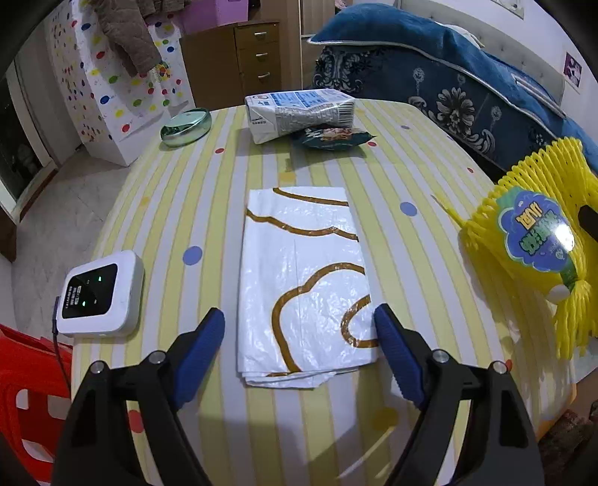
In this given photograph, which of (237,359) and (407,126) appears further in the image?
(407,126)

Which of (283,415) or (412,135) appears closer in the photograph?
(283,415)

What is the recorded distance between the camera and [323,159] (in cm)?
19.9

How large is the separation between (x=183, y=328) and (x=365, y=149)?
0.221 meters

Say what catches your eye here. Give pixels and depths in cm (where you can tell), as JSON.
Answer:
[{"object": "yellow-striped cloth", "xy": [411, 157], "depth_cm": 20.5}, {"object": "green tin", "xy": [186, 127], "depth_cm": 22.1}, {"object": "dark snack wrapper", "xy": [333, 137], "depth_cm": 17.9}, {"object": "folded white plastic bag", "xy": [303, 277], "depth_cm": 12.5}, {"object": "red stool", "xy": [26, 378]}, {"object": "crushed white-blue carton", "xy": [299, 114], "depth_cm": 18.2}]

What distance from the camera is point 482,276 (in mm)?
129

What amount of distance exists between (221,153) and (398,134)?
0.672 feet

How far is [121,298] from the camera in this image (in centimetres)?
10.6

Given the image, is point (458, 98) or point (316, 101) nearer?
point (316, 101)

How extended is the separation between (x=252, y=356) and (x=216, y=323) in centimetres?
2.4

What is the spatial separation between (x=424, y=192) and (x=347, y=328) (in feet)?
0.459

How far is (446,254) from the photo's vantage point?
0.141 metres

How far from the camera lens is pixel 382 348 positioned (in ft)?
0.328

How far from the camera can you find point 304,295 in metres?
0.120

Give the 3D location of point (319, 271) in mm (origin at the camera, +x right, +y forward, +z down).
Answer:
(12, 127, 10)

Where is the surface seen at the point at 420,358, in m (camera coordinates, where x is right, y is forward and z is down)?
(0.045, 0.070, 0.039)

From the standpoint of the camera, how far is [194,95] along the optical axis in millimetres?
1142

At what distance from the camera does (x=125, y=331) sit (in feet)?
0.340
